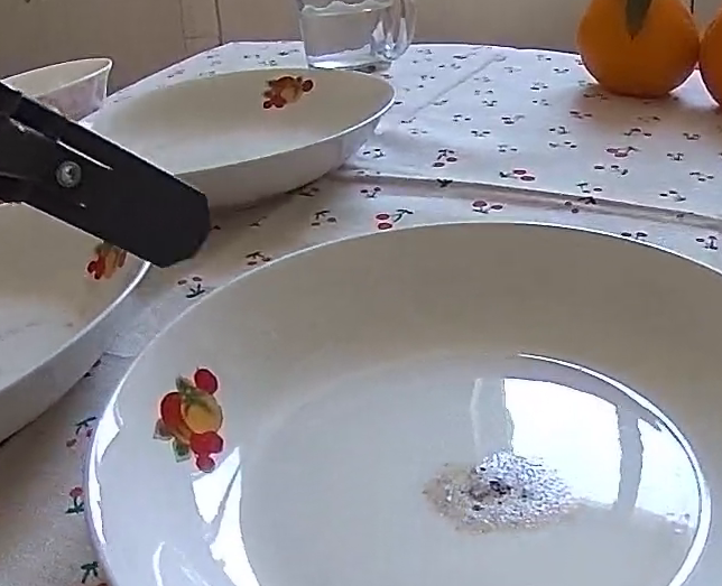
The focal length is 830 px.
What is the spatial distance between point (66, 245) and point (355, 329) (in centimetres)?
15.0

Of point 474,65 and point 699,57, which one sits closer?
point 699,57

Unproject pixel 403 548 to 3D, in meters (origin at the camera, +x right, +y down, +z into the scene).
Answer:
(0.009, 0.058, 0.185)

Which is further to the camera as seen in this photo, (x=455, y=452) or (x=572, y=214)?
(x=572, y=214)

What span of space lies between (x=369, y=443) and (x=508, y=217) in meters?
0.16

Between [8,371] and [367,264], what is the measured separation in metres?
0.13

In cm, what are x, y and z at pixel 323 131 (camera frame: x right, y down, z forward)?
(-2.2, -9.0, 45.8)

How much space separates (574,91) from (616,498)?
386 mm

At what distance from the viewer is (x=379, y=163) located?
41.9 cm

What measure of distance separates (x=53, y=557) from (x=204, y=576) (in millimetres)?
55

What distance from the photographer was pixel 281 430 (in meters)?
0.23

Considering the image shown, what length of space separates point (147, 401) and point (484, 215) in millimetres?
193

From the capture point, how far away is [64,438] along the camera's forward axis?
247 millimetres

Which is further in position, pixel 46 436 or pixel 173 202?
pixel 46 436

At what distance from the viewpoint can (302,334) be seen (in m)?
0.25

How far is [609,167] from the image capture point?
400 millimetres

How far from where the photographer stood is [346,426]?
22.5 centimetres

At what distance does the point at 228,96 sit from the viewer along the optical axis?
49.2 centimetres

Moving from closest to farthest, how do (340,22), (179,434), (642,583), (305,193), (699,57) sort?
(642,583)
(179,434)
(305,193)
(699,57)
(340,22)

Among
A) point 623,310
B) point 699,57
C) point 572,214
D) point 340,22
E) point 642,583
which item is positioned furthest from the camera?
point 340,22

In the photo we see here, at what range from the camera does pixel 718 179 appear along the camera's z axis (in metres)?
0.38

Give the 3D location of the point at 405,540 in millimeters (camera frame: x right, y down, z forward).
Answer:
(10, 57, 187)

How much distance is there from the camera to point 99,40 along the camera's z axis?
1.64 meters
